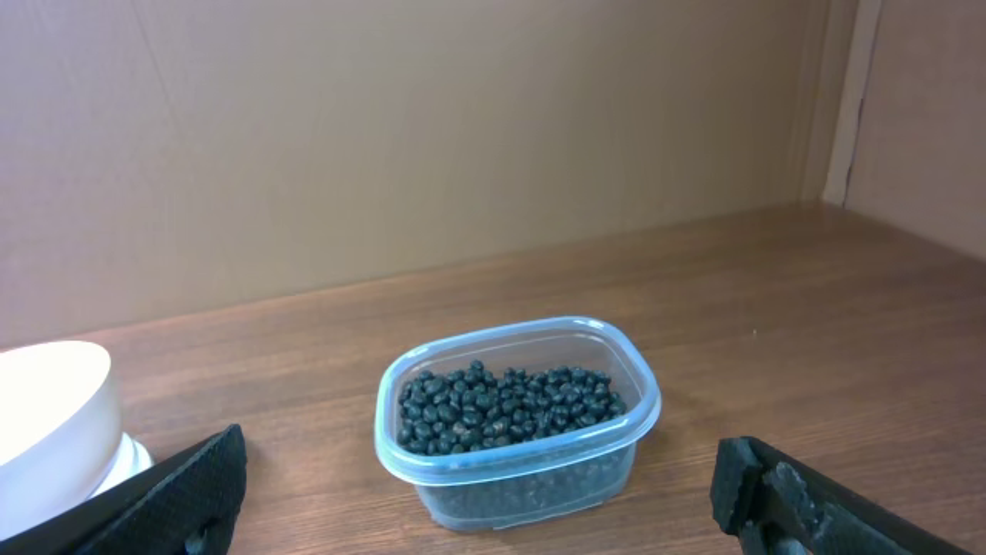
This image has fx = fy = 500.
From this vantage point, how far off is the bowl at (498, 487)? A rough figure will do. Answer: 260 mm or so.
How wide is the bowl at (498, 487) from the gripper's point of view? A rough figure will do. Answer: 154 mm, roughly.
